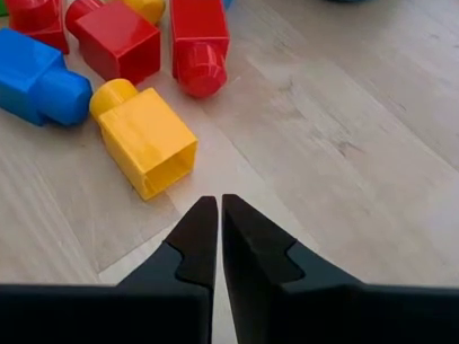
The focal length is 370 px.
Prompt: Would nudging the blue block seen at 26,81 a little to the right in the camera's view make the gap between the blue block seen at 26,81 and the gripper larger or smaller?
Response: smaller

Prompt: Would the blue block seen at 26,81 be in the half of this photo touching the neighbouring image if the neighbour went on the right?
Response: no

